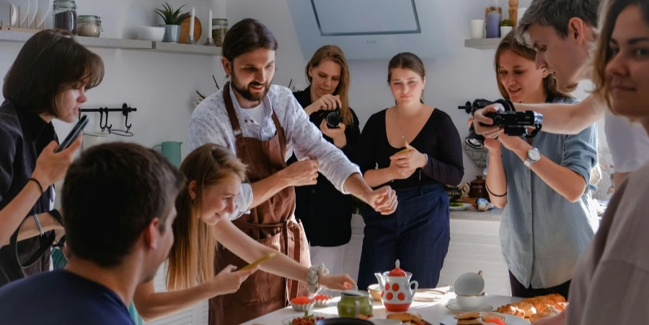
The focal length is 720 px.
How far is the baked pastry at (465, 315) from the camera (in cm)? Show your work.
Edge pixels: (454, 316), (480, 314)
Physical span ≈ 6.8 cm
Span in the image = √((480 - 454)² + (316 - 314)²) = 26 px
Distance = focal length × physical span / span in the image = 720 × 6.8 / 26 = 188.3 cm
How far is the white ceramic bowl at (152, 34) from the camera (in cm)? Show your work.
Edge pixels: (137, 33), (164, 34)
Physical span ≈ 14.9 cm
Span in the image = √((164 - 137)² + (34 - 33)²) = 27 px
Distance = focal length × physical span / span in the image = 720 × 14.9 / 27 = 397.3 cm
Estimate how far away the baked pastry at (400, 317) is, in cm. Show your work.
Edge pixels: (386, 317), (411, 317)
Physical span ≈ 6.8 cm
Span in the image = 411 - 386 = 25 px
Distance = focal length × physical span / span in the image = 720 × 6.8 / 25 = 195.8 cm
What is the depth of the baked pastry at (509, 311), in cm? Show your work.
Edge pixels: (497, 307), (525, 314)
Physical span ≈ 7.9 cm
Span in the image = √((525 - 497)² + (314 - 307)²) = 29 px
Distance = focal length × physical span / span in the image = 720 × 7.9 / 29 = 196.1 cm
